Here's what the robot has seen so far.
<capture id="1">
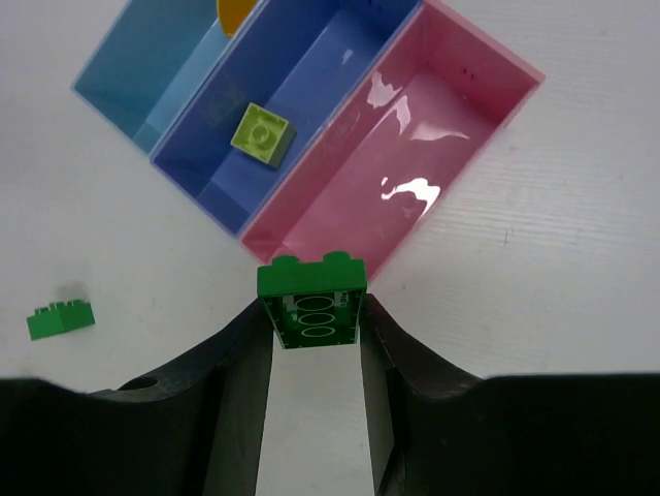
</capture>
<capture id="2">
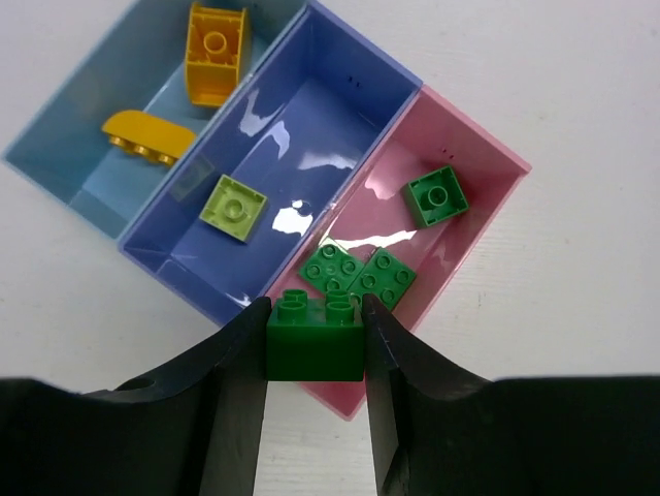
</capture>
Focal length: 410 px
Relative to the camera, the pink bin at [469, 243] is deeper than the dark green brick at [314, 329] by 9.4cm.
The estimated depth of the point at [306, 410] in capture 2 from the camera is 27.7cm.
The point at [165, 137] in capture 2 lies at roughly 24.4cm from the camera.
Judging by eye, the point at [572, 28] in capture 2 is 30.3cm from the camera.
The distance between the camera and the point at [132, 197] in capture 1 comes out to 32.8cm.
